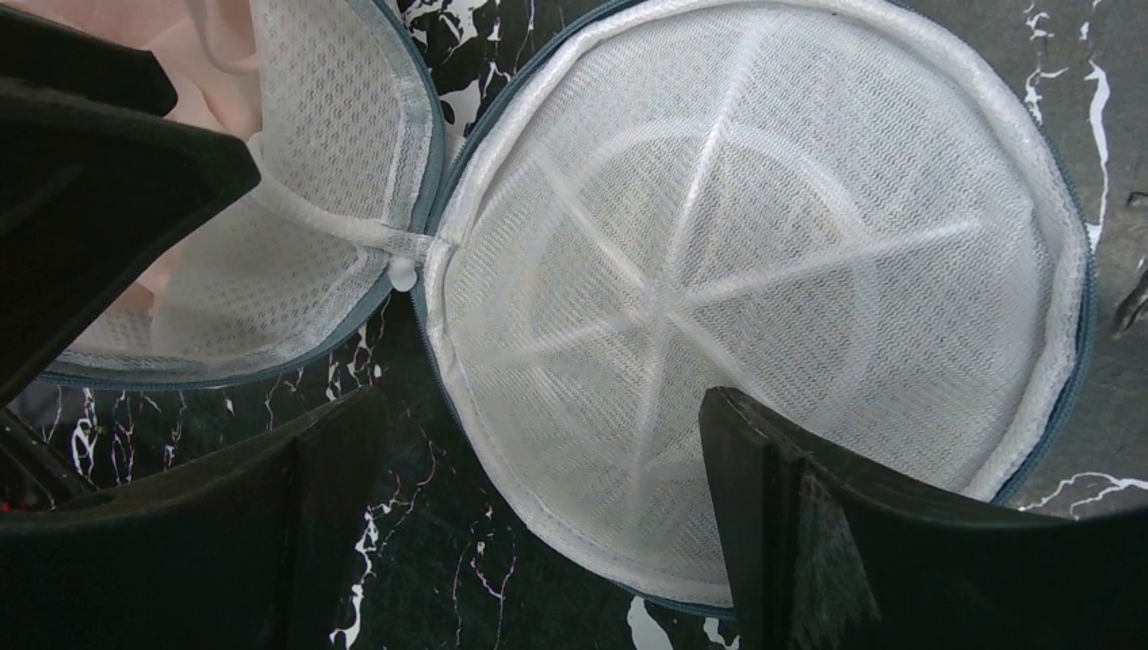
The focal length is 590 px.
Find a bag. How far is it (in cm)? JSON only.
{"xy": [752, 203], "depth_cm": 14.4}
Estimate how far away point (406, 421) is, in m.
0.209
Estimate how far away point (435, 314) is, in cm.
18.6
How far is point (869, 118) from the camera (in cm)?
13.1
